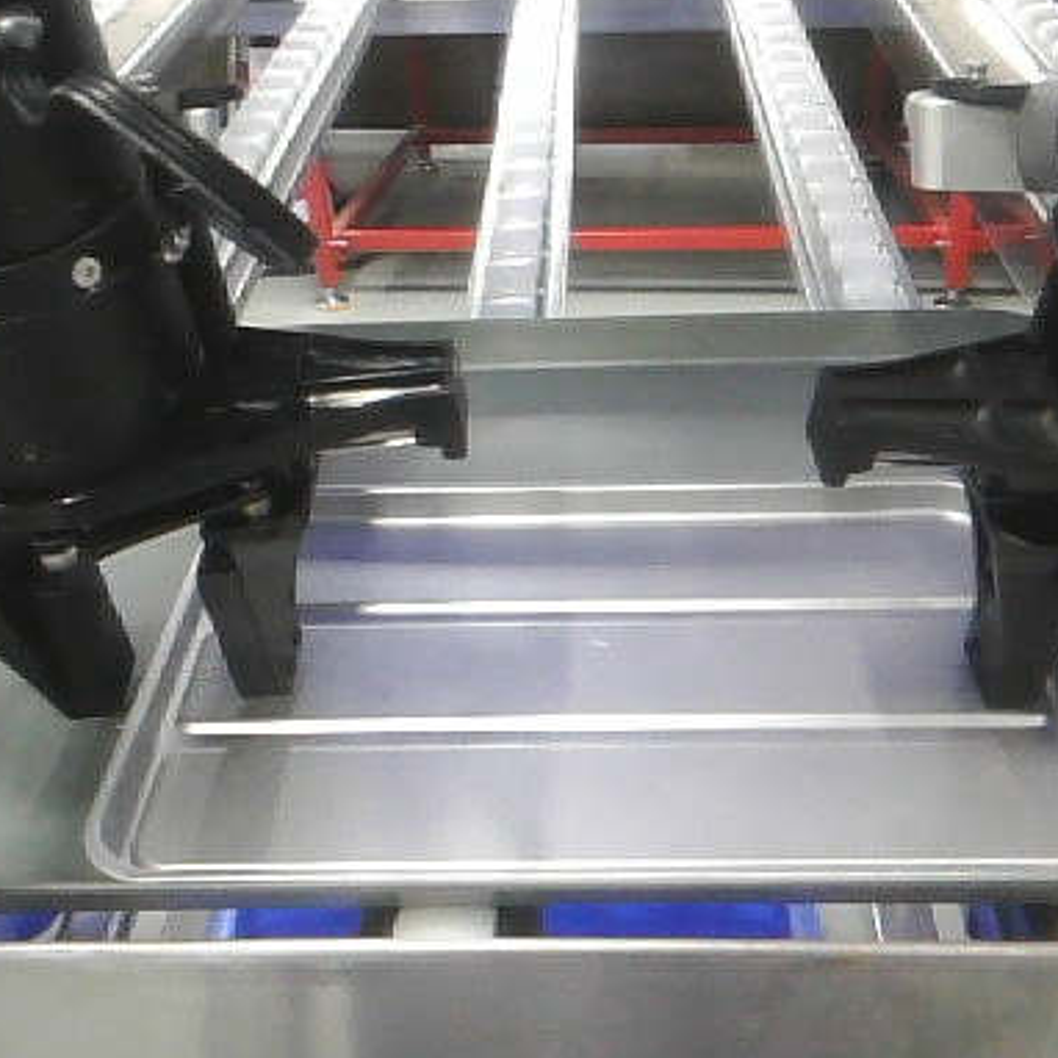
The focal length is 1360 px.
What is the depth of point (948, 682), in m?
0.350
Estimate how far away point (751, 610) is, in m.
0.378
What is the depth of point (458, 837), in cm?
31.1
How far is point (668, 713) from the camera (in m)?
0.344
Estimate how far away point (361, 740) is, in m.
0.338
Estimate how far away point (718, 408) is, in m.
0.471
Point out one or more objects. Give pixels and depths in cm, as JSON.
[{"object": "silver metal tray", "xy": [480, 679], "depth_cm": 35.6}, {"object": "red steel support frame", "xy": [929, 195], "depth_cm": 33.3}, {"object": "flat steel divider bar", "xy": [976, 40], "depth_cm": 74.5}]
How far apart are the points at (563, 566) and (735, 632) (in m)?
0.055
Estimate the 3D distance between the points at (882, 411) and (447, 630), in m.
0.142
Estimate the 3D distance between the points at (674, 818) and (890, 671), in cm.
7.5
